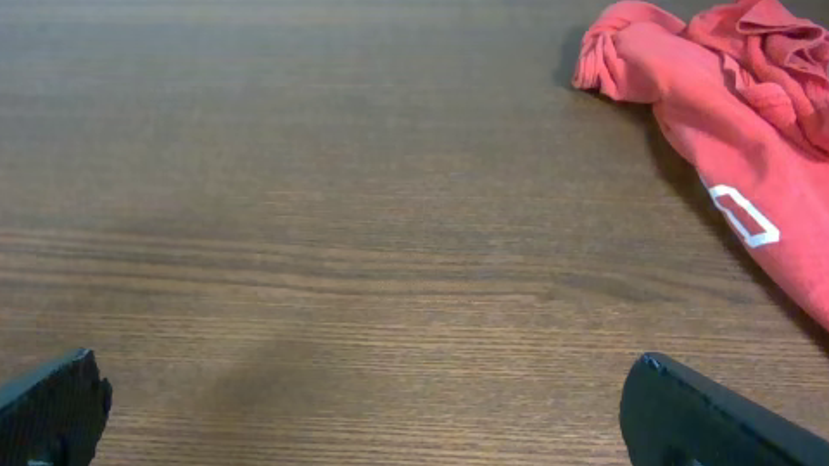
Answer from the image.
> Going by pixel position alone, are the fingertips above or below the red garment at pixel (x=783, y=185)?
Below.
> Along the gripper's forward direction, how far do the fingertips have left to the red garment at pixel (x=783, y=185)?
184 millimetres.
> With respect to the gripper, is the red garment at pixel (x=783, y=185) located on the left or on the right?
Right.
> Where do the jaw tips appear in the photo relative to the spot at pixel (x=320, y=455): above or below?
Above.
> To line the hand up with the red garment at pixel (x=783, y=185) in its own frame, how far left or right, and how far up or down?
Right 212 millimetres and down 51 millimetres.
